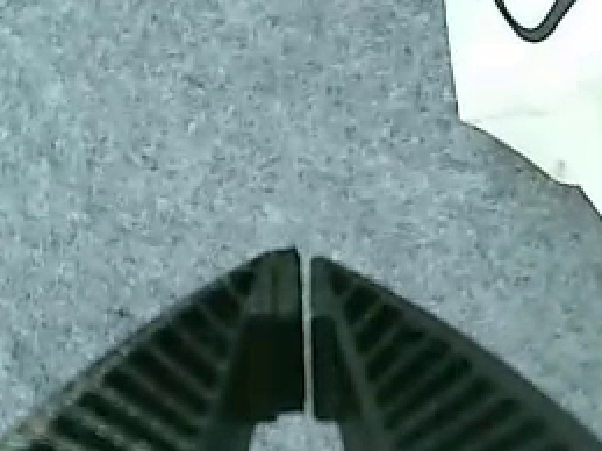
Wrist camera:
Operator: Compare the depth of pixel 412,428 and pixel 589,296. Which is farther?
Robot: Pixel 589,296.
Operator: Please tell me the depth of pixel 486,254 as seen from the camera. Roughly is fine.
Robot: 0.31 metres.
Operator: Based on this photo, what's the distance between pixel 84,63 and pixel 412,428? Roughly is fine.
Robot: 0.28 metres.
Operator: Estimate the camera's range to pixel 84,63. Roughly is fine.
Robot: 0.36 metres.
Operator: Less than 0.26 metres from the camera: is that where pixel 110,275 is? (yes/no)
Robot: No.
